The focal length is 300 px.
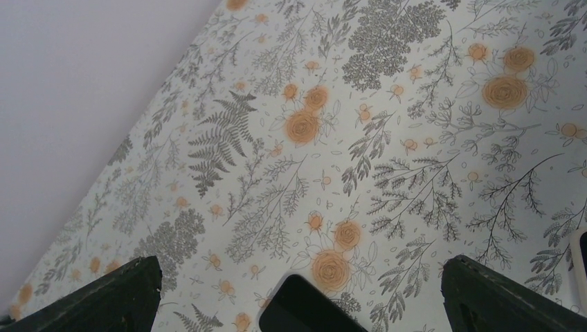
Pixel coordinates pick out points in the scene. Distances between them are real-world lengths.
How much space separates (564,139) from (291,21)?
13.91 inches

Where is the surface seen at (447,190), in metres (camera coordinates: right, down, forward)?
(0.153, 0.025, 0.299)

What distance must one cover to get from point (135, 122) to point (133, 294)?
48.4cm

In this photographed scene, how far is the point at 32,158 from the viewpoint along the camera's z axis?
1.331 feet

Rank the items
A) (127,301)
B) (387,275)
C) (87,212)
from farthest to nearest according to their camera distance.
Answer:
(87,212) > (387,275) > (127,301)

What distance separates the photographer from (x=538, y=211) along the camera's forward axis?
0.268m

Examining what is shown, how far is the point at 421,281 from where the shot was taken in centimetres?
28.4

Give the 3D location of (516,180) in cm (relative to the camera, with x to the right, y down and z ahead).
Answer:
(21.0, 1.5, 28.1)

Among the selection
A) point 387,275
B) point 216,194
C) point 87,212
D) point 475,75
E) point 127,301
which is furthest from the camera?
point 87,212

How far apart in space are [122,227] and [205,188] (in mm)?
147

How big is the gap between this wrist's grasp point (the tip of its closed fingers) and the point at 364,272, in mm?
232

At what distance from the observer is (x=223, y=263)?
1.179ft

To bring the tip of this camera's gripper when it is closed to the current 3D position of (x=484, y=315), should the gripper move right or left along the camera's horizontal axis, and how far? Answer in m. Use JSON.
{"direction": "right", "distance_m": 0.046}

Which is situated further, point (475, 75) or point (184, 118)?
point (184, 118)

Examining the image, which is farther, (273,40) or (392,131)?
(273,40)

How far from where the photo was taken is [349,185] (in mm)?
335

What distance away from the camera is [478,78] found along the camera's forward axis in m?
0.320

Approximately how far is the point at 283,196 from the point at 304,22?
0.250 m

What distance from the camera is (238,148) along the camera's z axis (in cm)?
40.0

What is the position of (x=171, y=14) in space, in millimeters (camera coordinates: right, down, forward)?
(-189, -231, 455)

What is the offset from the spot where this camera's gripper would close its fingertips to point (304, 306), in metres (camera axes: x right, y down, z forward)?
(0.008, 0.111, 0.212)

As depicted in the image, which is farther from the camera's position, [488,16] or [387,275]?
[488,16]

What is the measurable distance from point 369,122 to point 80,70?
15.23 inches

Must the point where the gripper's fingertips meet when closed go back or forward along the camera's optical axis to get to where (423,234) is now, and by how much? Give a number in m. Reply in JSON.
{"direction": "forward", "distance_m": 0.200}

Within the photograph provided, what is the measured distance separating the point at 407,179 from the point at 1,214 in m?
0.535

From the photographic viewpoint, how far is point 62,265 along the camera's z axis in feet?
1.478

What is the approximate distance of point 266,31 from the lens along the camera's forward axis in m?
0.443
